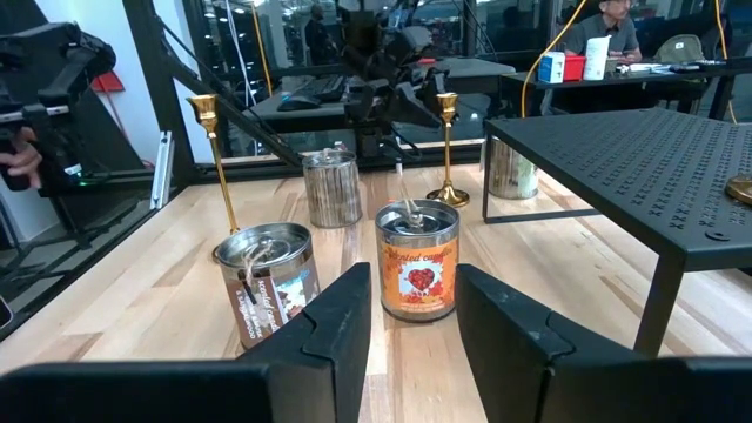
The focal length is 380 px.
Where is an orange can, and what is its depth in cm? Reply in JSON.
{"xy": [418, 234], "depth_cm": 31.4}
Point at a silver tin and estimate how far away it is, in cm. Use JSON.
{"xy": [330, 166], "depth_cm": 51.3}
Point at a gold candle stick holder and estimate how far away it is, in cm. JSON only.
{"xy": [202, 101], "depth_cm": 40.6}
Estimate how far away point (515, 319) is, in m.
0.071
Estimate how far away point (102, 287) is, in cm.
44.6
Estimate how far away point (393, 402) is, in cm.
27.4
